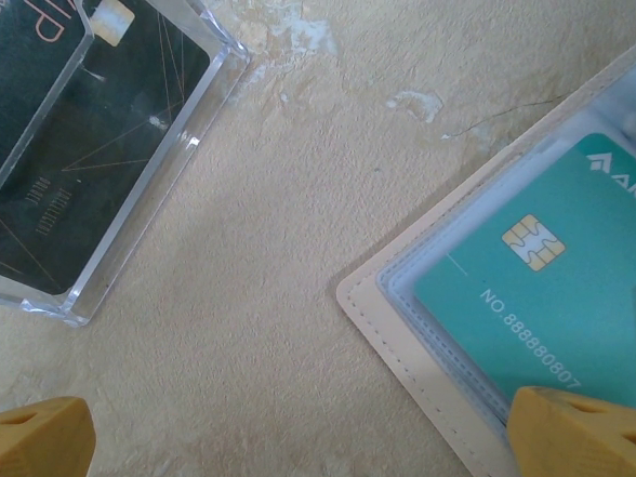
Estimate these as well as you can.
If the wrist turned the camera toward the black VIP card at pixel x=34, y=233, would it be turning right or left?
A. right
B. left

B

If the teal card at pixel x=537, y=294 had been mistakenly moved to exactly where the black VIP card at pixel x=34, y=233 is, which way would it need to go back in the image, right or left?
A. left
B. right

B

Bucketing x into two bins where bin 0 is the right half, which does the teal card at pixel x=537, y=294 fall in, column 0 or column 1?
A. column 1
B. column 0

B

